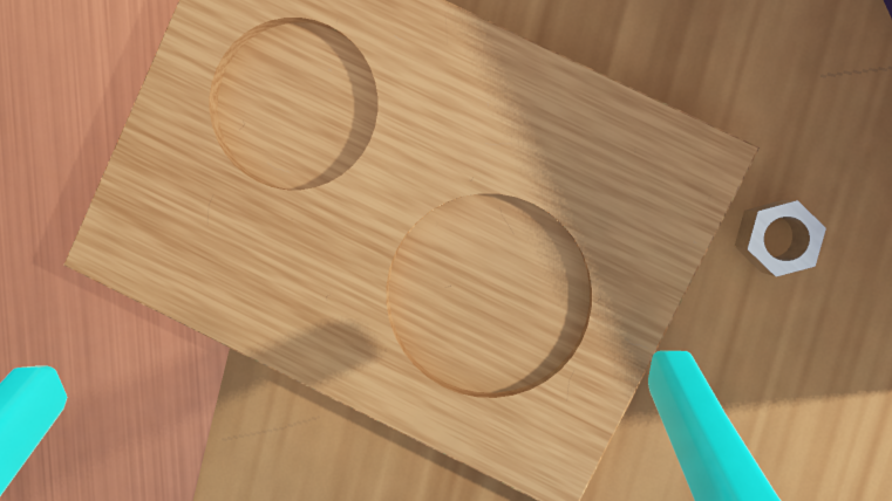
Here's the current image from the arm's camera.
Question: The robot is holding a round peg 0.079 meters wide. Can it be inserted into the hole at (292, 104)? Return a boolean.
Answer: False

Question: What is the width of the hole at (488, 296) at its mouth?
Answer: 0.050 meters

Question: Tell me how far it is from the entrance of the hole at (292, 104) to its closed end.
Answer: 0.005 meters

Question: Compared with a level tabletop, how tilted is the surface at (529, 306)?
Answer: 0 deg

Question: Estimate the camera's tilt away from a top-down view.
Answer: 7 deg

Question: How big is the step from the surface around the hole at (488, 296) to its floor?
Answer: 0.004 meters

